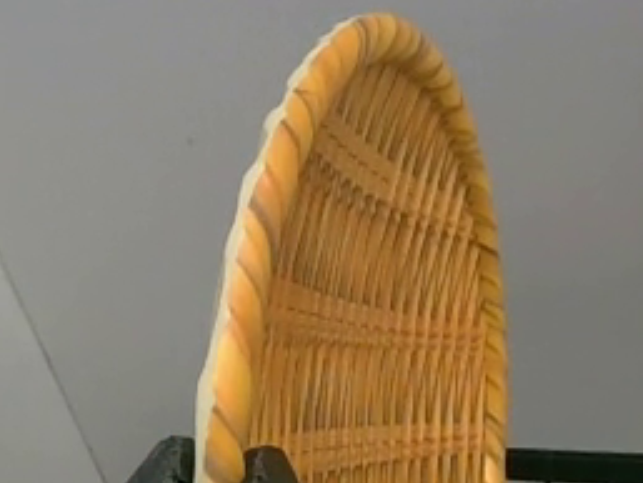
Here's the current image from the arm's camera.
more distant: the point at (521, 301) or the point at (336, 131) ... The point at (521, 301).
the point at (3, 163) z distance from camera ... 16.1 inches.
farther one between the point at (91, 56) and the point at (243, 259) ... The point at (91, 56).
